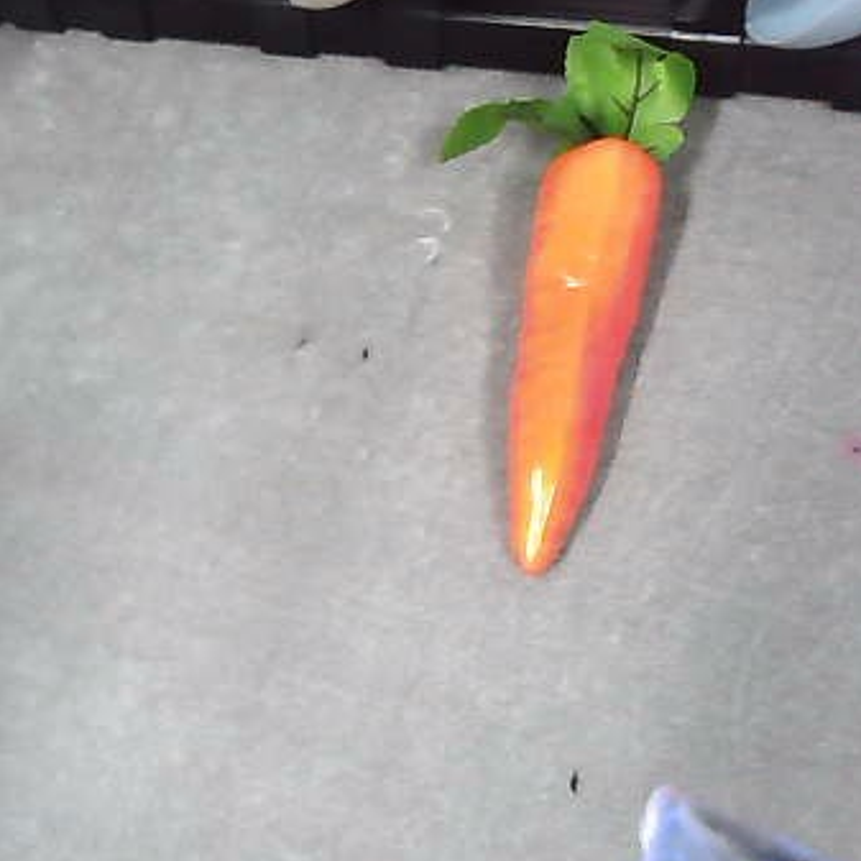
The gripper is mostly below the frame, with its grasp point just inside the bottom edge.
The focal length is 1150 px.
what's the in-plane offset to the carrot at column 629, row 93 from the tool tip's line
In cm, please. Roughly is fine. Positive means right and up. 12, 9
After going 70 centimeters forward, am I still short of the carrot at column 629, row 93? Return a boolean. False
